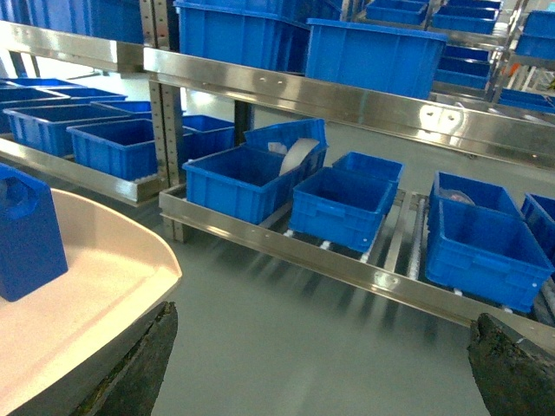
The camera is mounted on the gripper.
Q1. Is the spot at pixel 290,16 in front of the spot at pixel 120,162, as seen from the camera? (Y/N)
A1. Y

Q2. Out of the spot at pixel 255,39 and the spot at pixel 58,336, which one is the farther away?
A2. I'd go with the spot at pixel 255,39.

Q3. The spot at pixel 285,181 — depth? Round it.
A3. Around 149 centimetres.

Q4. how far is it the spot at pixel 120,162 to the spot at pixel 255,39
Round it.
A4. About 86 centimetres apart.

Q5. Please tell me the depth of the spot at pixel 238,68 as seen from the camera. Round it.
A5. Somewhere near 104 centimetres.

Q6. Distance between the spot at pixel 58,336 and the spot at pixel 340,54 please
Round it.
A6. Just about 91 centimetres.

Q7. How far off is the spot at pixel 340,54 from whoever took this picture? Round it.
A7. Approximately 92 centimetres.

